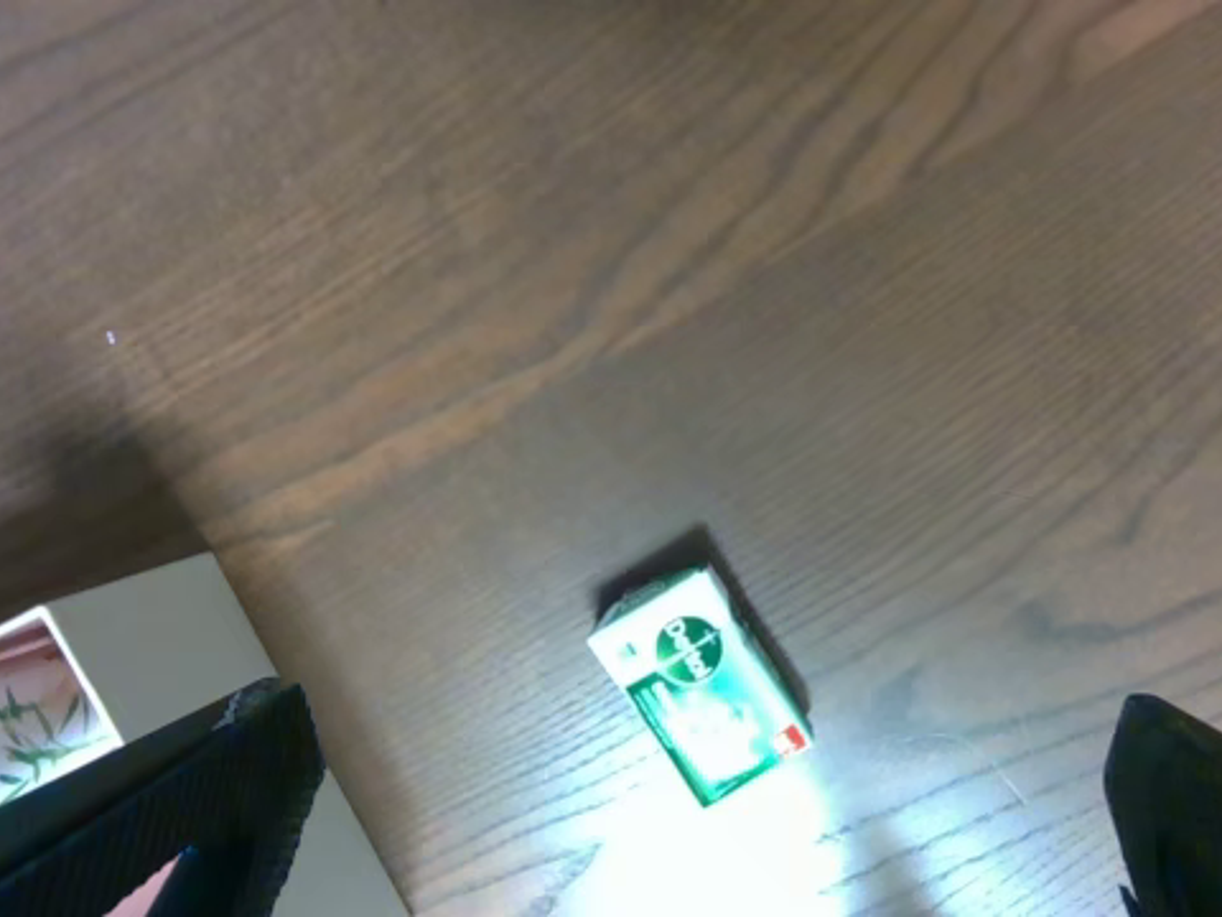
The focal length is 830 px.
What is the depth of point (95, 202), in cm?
34.5
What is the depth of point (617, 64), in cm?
33.8
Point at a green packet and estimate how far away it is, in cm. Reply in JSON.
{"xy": [683, 658], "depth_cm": 32.8}
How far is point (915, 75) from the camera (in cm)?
33.7
